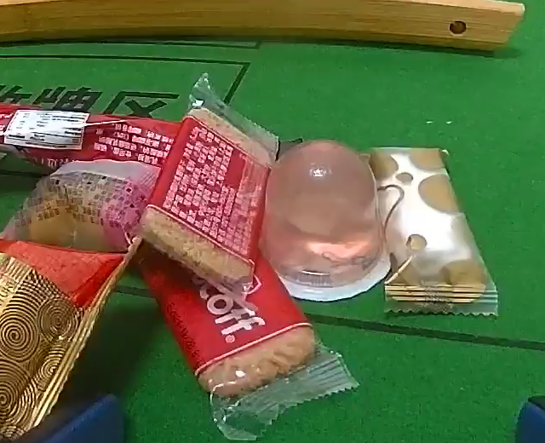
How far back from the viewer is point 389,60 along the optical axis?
0.294m

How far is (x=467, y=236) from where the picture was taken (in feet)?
0.609

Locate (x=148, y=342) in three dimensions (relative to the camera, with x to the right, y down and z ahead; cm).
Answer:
(-3.6, 3.4, 17.8)

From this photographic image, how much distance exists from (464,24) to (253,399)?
0.706ft

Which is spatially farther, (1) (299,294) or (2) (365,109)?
(2) (365,109)

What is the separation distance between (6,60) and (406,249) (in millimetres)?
249

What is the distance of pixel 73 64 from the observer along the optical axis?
30.9 centimetres

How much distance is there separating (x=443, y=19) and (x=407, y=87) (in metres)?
0.044

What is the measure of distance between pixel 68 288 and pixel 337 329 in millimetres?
76

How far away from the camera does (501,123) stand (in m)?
0.256

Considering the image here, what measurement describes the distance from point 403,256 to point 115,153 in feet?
0.335

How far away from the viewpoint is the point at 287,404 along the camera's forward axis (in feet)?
0.516

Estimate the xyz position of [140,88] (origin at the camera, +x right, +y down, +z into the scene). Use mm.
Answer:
(-61, -62, 285)

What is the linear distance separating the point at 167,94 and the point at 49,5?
9.7cm

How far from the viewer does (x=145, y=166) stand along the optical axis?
0.672ft

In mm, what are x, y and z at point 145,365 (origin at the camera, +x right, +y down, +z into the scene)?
(-36, 40, 172)

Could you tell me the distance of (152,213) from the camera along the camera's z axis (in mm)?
171

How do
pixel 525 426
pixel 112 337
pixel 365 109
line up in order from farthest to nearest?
pixel 365 109 > pixel 112 337 > pixel 525 426

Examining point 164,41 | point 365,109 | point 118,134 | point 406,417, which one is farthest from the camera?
point 164,41

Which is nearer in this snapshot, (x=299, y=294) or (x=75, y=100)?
(x=299, y=294)

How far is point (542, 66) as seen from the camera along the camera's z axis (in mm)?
293

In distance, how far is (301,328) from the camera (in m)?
0.172

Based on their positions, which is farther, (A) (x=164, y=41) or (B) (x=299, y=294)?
(A) (x=164, y=41)
